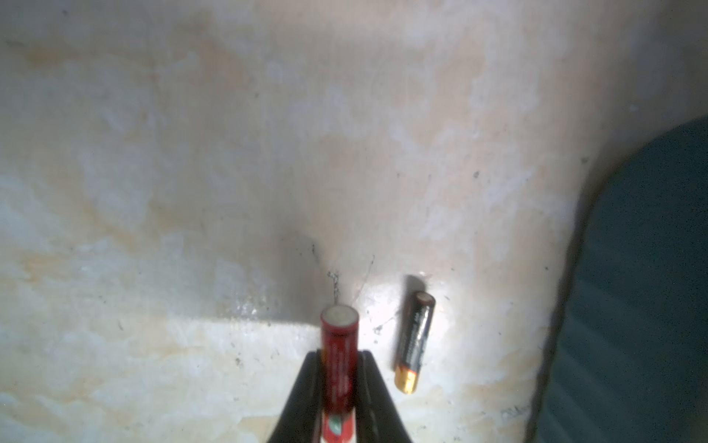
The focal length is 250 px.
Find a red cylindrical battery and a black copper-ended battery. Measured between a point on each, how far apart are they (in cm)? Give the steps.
Red cylindrical battery: at (333, 345), depth ≈ 8.2 cm
Black copper-ended battery: at (421, 306), depth ≈ 10.1 cm
Gap in the image plane ≈ 3.5 cm
Depth gap = 10.1 − 8.2 = 1.9 cm
Straight-line distance = √(gap in the image plane² + depth gap²) = √(3.5² + 1.9²) = 4.0 cm
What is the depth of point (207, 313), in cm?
10.5
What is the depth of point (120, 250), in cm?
9.7
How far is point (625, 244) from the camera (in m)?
0.084
